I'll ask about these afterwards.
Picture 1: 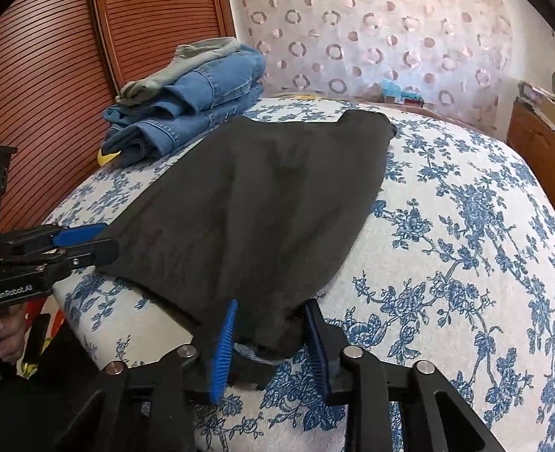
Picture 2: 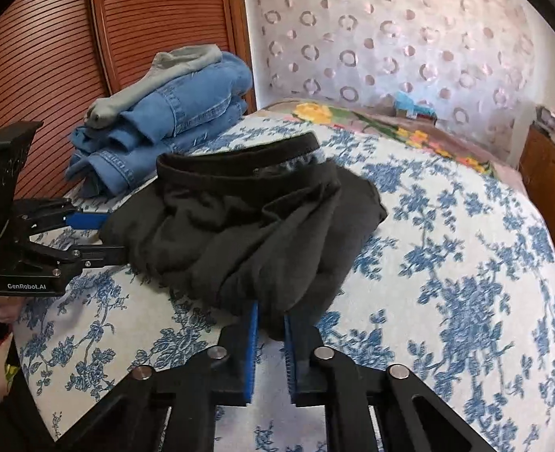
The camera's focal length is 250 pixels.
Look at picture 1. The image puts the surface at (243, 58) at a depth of 35.1 centimeters.
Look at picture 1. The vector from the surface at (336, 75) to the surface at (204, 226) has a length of 210.9 centimeters.
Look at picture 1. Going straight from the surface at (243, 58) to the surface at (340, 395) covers 45.4 centimeters.
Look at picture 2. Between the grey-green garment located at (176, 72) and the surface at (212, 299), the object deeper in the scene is the grey-green garment located at (176, 72).
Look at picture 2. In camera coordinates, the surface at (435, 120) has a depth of 138.6 centimeters.
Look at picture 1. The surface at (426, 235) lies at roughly 15.9 centimeters from the camera.
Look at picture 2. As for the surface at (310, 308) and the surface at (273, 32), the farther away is the surface at (273, 32).
